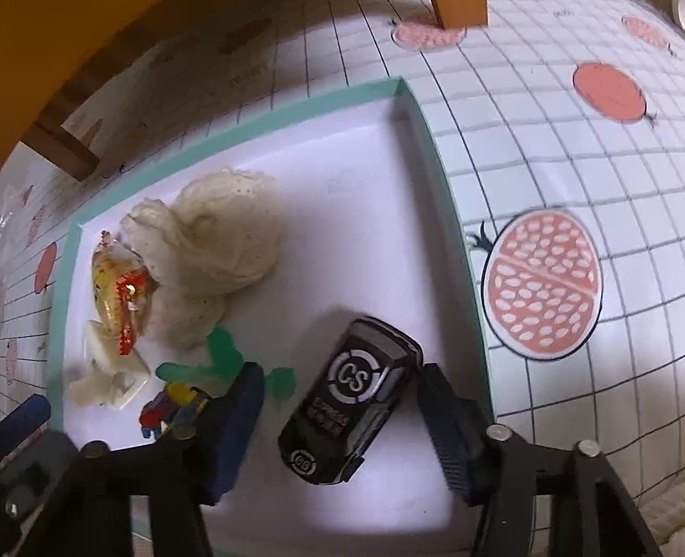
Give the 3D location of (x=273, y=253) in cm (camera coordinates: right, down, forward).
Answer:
(-3.4, -1.3, 15.9)

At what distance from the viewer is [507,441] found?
0.07m

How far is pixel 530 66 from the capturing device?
0.524 ft

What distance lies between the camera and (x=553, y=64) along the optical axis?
15.5cm

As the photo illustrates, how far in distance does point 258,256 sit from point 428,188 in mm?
88

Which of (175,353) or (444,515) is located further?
(175,353)

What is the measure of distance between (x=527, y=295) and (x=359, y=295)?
0.247ft

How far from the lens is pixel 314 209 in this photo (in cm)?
16.6

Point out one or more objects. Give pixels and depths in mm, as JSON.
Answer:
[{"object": "teal-rimmed white tray", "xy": [459, 249], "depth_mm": 116}, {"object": "colourful block toy", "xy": [173, 408], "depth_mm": 117}, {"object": "yellow-red snack packet", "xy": [123, 291], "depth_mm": 139}, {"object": "cream cloth", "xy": [221, 238], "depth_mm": 146}, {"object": "black toy car", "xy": [353, 403], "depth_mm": 105}, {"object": "pomegranate-print tablecloth", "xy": [544, 281], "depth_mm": 123}]

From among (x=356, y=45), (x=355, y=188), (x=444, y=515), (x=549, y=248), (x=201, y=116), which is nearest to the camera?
(x=444, y=515)

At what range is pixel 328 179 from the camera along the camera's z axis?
0.17 m

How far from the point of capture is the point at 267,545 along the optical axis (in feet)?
0.39

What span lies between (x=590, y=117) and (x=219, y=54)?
0.35 meters

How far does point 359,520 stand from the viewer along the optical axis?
0.372 ft

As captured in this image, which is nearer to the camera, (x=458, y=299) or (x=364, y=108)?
(x=458, y=299)

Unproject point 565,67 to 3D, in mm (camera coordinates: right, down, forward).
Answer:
(157, -149, 152)

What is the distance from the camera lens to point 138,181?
0.19 m

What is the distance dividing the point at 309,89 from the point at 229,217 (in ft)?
0.40
